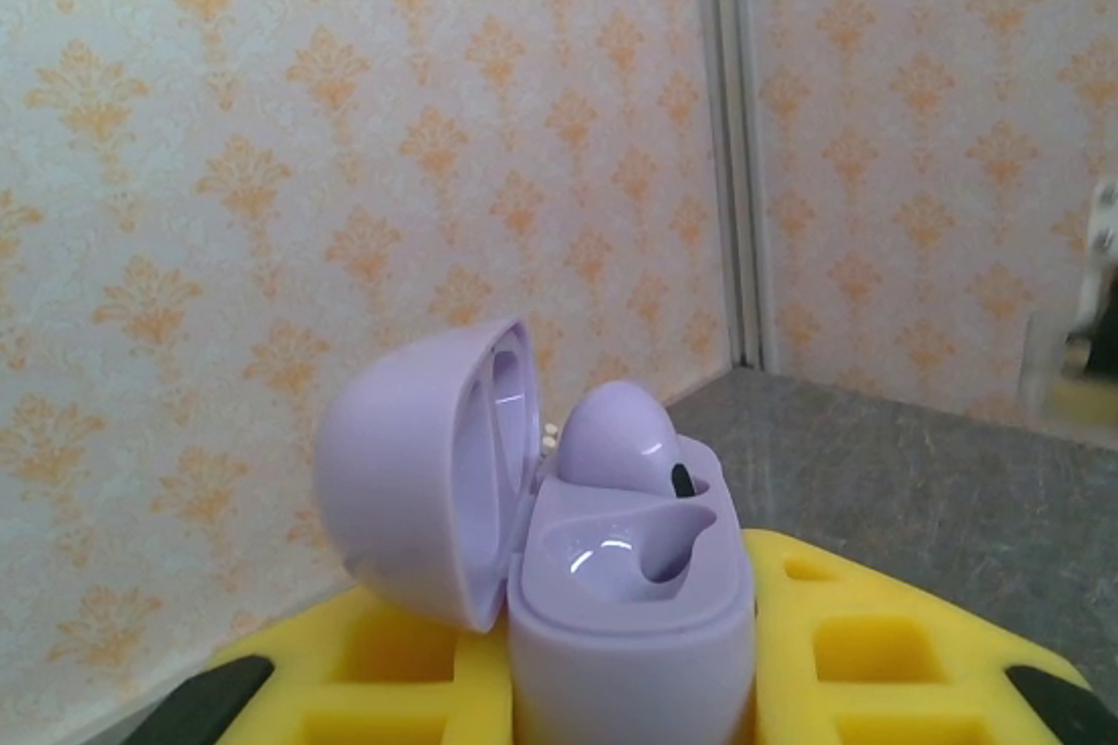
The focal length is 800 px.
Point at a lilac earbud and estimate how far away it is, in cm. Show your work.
Position in the image: (620, 441)
Edges: (565, 428), (679, 443)
Apparent size = √((679 − 565)² + (443 − 428)²) = 115 px
Real size ≈ 1.2 cm
Depth = focal length × real size ÷ apparent size = 800 × 1.2 ÷ 115 = 8.3 cm
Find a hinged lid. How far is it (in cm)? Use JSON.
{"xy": [430, 439], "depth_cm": 5.8}
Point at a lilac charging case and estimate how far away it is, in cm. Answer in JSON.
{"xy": [624, 586], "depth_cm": 6.8}
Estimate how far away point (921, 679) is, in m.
0.066
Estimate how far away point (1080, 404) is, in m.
0.161
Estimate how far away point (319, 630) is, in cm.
6.6
